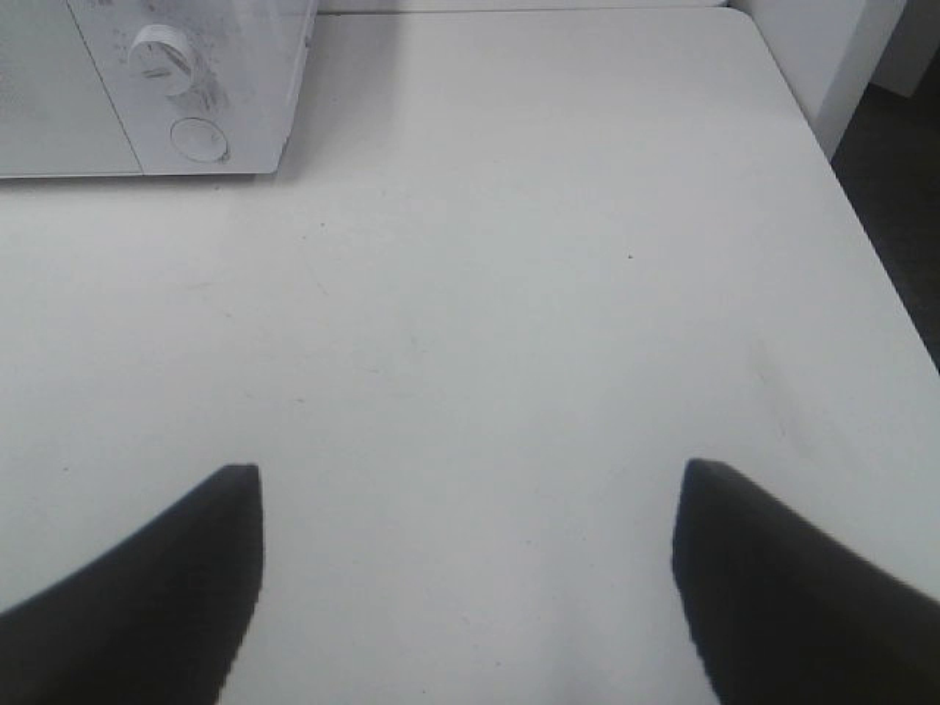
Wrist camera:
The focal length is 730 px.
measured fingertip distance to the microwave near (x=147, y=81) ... 40.8 centimeters
